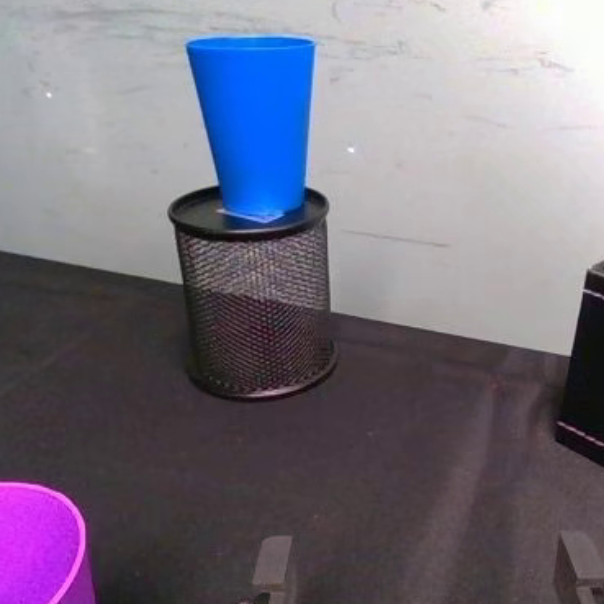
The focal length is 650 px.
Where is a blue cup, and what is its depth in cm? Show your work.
Pixel: (251, 77)
Endpoints: (207, 129), (308, 129)
Size in the image = 308 - 207 = 101 px
Actual size ~ 5.0 cm
Depth = focal length * actual size / size in the image = 650 * 5.0 / 101 = 32.2 cm
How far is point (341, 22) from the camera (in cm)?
61.0
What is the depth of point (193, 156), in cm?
74.9
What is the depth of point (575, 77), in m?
0.555
